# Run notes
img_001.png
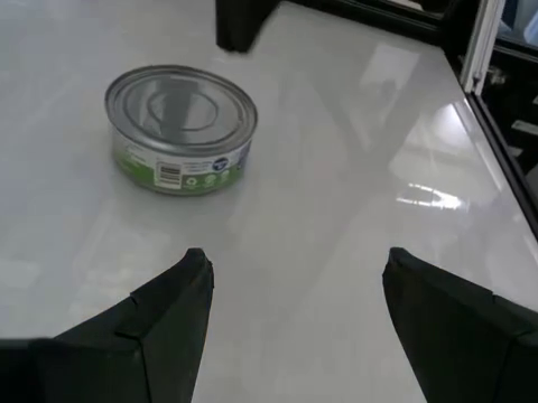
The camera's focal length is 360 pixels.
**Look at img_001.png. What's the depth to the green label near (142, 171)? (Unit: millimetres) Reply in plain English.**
Looks like 193 millimetres.

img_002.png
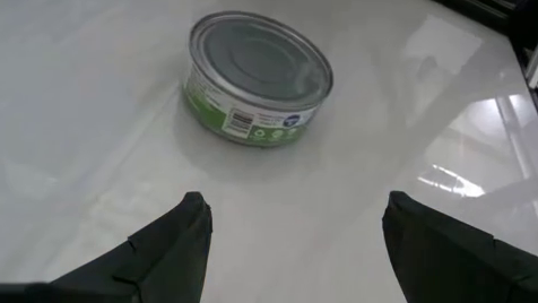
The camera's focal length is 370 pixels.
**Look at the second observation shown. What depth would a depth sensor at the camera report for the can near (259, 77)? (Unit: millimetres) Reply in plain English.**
Roughly 196 millimetres.

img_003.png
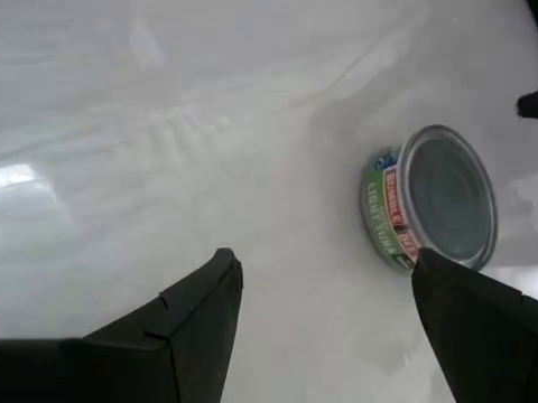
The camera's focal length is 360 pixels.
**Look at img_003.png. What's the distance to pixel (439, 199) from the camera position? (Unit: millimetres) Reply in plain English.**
About 192 millimetres.

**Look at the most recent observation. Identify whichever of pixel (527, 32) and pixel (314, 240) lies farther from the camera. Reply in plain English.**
Pixel (527, 32) is the farther one.

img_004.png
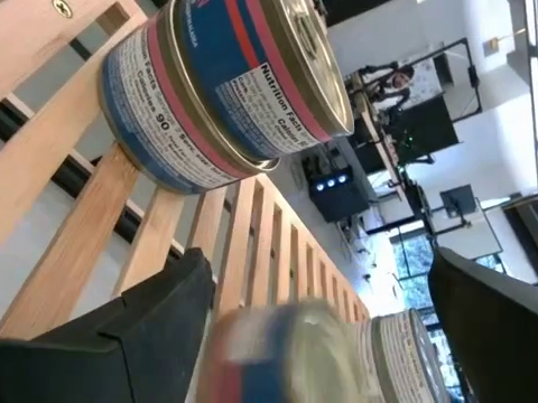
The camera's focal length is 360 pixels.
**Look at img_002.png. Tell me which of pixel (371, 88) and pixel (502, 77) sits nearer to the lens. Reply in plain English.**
It looks like pixel (371, 88) is nearer.

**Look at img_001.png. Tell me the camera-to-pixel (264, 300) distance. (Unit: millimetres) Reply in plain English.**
It's roughly 175 millimetres from the lens.

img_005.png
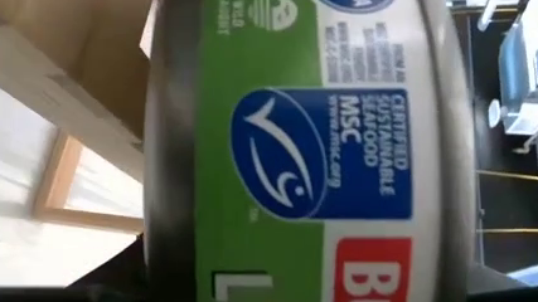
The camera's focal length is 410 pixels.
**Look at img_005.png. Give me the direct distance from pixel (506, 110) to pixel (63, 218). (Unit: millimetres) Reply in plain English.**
~3203 millimetres

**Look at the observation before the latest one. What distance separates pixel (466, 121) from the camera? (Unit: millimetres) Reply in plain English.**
Pixel (466, 121) sits about 3310 millimetres away.

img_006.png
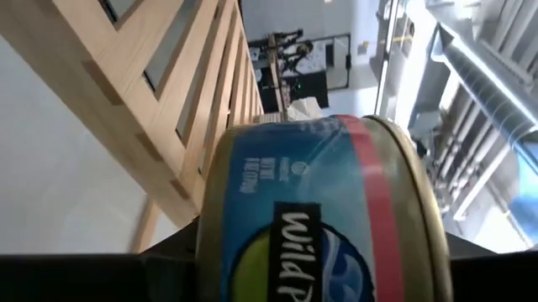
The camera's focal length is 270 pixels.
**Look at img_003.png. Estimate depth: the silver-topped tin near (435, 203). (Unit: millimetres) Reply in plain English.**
Depth: 190 millimetres.

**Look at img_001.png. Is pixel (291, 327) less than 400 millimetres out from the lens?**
yes

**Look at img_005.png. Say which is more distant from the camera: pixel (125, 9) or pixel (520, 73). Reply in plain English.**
Farther: pixel (520, 73)

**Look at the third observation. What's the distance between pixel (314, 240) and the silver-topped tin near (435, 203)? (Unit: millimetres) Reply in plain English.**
~70 millimetres

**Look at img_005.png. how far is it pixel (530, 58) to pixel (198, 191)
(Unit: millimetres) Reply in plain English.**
About 3198 millimetres apart.

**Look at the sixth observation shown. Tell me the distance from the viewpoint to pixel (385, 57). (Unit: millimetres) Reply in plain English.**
Depth: 2498 millimetres.

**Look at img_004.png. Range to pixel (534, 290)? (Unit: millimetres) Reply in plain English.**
Estimated at 73 millimetres.

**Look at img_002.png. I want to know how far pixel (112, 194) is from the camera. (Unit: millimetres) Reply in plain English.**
Close to 164 millimetres.

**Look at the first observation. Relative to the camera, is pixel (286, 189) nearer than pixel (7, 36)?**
yes

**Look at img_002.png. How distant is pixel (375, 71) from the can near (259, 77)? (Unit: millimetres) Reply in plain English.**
Somewhere around 154 millimetres.

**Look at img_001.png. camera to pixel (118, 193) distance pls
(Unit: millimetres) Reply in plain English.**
198 millimetres.

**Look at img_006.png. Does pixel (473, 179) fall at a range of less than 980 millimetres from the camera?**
no

